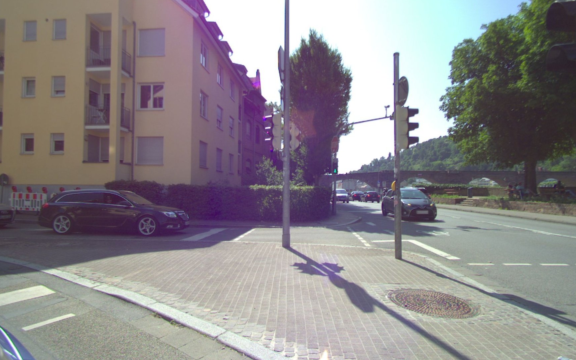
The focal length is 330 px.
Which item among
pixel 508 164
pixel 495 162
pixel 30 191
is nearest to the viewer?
pixel 30 191

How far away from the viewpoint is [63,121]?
52.3 feet

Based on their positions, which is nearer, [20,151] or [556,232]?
[556,232]

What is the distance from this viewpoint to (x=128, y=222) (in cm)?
1020

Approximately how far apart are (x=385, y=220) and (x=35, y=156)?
57.2 ft

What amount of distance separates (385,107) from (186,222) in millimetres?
11564

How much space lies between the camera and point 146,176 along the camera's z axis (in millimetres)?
16884

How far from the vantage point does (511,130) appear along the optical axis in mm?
28674

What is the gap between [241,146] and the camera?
94.5 ft

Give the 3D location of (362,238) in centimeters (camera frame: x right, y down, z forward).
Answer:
(229, 174, 1031)

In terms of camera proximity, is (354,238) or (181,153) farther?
(181,153)

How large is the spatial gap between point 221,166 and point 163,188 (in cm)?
715

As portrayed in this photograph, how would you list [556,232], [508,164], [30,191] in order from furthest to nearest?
[508,164]
[30,191]
[556,232]

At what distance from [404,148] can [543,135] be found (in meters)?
29.5

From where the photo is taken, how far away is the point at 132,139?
1690cm

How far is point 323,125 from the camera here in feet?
64.0

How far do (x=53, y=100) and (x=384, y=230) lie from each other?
16.6m

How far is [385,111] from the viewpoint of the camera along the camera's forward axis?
56.1 ft

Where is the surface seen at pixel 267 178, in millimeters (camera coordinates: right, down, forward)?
(-1365, -84, 22156)

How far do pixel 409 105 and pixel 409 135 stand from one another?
58 cm

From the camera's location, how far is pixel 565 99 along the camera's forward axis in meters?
23.3

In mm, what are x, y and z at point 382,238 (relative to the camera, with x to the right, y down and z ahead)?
(2842, 1711, 10142)

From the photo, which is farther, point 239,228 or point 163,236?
point 239,228
